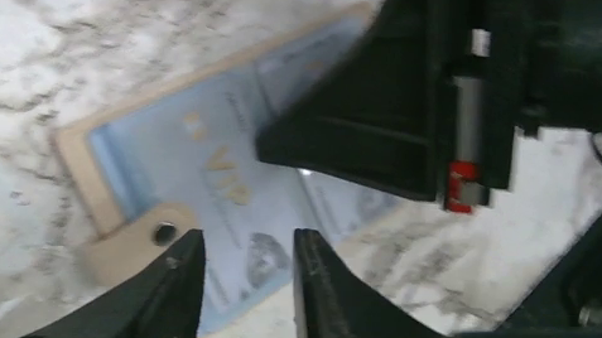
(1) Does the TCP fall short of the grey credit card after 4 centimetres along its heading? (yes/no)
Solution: yes
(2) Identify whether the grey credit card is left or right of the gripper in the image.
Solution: left
